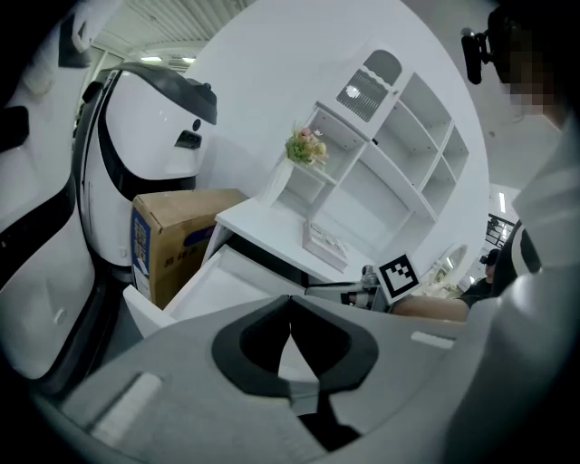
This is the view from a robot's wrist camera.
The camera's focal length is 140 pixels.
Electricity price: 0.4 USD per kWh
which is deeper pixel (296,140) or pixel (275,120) pixel (275,120)
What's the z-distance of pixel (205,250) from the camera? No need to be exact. 55 cm
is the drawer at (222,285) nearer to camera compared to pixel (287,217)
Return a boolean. true
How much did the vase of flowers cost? Can't tell from the photo
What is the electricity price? 0.4 USD per kWh
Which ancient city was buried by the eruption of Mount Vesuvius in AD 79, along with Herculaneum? Pompeii
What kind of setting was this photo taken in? Indoors, a room with white furniture
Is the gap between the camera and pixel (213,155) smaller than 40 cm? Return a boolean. false
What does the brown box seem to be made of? Cardboard
